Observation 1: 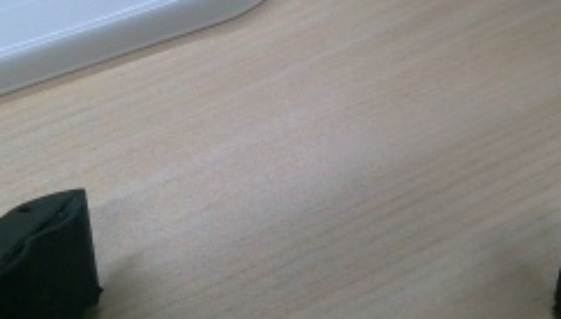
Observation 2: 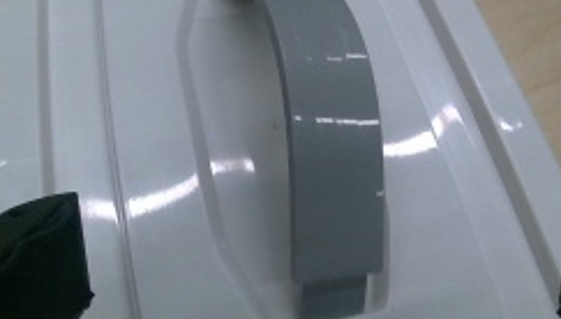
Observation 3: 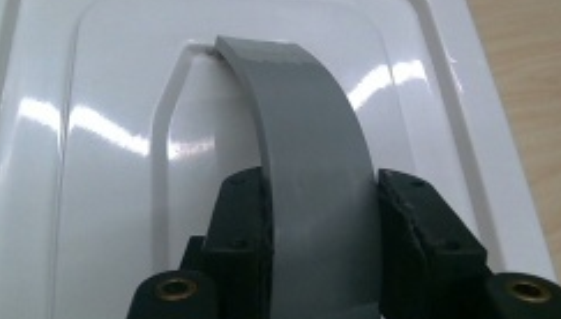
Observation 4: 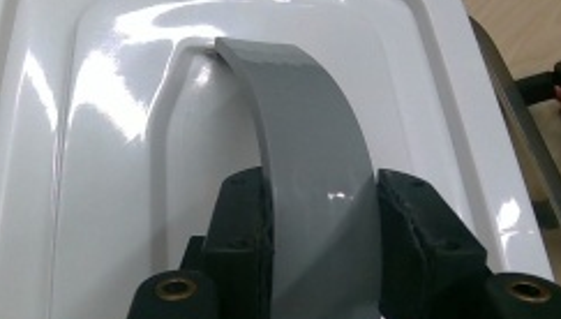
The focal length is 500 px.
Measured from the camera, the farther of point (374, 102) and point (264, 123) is point (374, 102).
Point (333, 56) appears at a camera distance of 17.5 cm.
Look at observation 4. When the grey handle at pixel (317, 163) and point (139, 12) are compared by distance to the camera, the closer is the grey handle at pixel (317, 163).
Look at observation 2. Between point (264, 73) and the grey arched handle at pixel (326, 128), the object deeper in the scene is point (264, 73).
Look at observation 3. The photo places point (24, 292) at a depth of 10.1 cm.
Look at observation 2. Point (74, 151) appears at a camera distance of 15.3 cm.
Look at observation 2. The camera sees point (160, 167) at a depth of 15.0 cm.
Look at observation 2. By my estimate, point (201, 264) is 13.6 cm from the camera.
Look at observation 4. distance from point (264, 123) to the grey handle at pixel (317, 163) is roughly 1.2 cm
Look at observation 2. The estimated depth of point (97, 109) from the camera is 16.1 cm.
